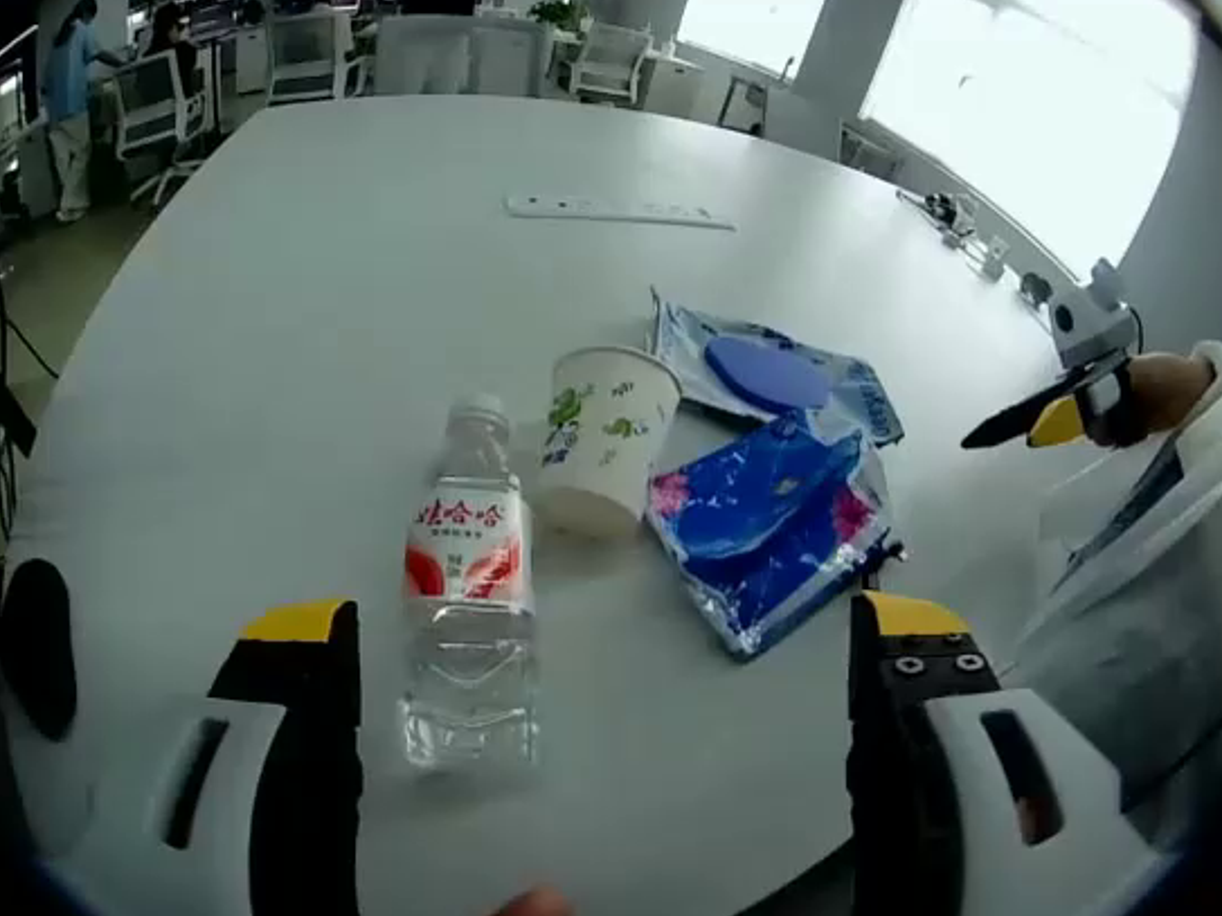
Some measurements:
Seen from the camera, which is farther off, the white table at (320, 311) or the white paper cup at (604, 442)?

The white table

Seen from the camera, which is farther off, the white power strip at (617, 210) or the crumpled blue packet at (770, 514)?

The white power strip

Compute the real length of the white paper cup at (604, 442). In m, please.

0.095 metres

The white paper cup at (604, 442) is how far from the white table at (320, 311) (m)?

0.248 metres

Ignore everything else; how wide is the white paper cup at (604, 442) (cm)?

5.5 centimetres

